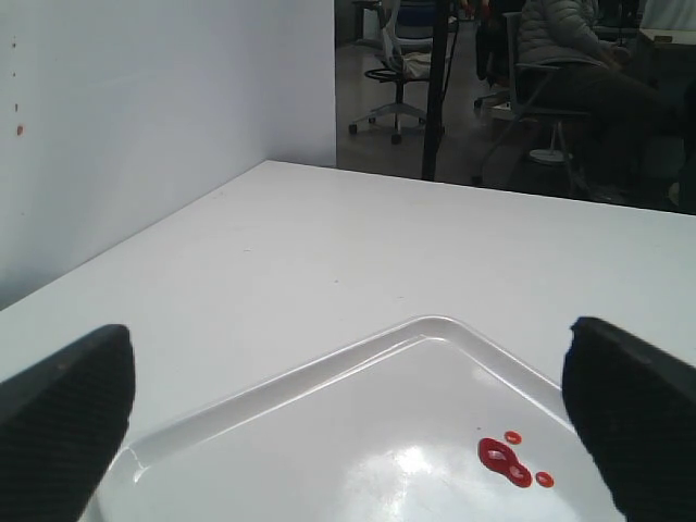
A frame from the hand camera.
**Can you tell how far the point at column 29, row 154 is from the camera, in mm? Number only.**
432

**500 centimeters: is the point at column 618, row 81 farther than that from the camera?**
Nope

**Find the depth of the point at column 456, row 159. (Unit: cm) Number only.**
324.5

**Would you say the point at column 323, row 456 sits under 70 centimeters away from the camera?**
Yep

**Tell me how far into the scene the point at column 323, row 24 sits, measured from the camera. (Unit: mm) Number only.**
712

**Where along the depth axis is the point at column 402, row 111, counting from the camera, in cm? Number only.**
356.9

